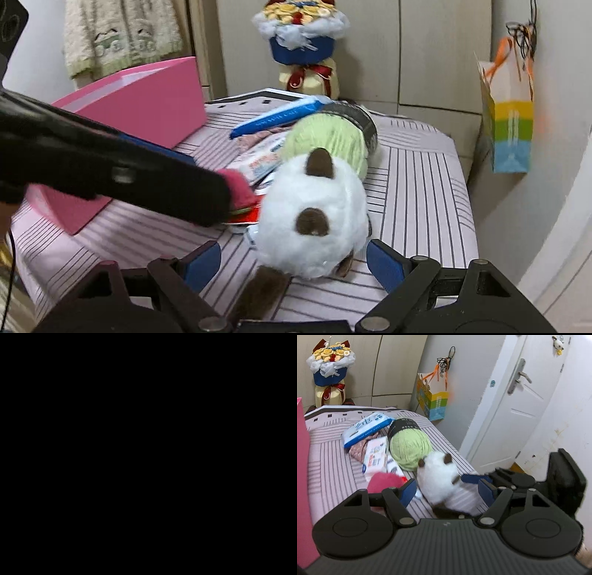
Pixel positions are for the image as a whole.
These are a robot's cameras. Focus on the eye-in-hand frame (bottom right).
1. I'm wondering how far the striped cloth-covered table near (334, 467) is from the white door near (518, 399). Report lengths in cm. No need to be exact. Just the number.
93
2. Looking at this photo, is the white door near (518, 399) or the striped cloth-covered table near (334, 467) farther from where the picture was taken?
white door
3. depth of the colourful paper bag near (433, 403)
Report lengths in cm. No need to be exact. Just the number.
71
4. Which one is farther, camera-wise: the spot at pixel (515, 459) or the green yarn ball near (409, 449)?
spot at pixel (515, 459)
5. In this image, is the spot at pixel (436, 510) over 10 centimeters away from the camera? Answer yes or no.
Yes.
